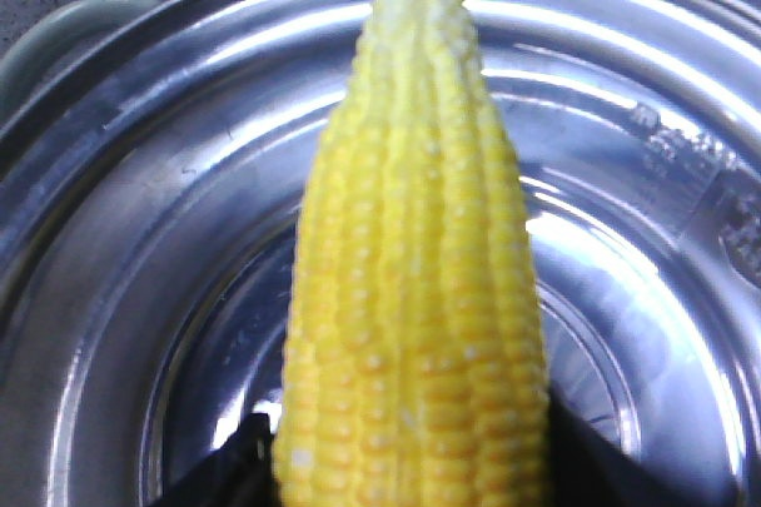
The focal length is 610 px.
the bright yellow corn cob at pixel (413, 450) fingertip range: 32 mm
